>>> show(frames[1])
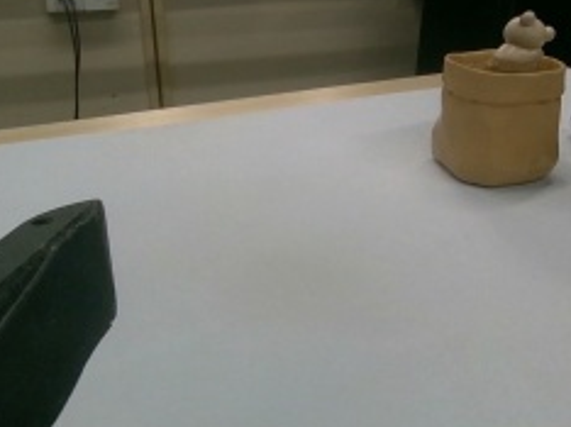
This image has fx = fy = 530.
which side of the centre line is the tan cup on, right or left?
right
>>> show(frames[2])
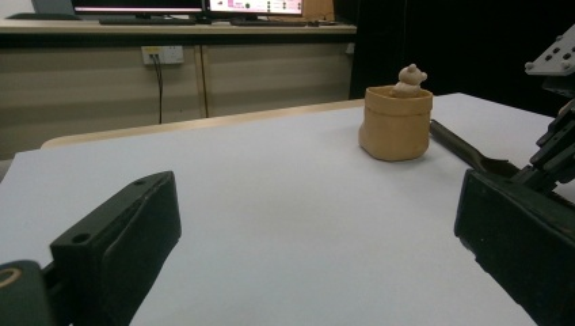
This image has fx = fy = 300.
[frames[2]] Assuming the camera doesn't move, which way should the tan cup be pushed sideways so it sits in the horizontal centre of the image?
left
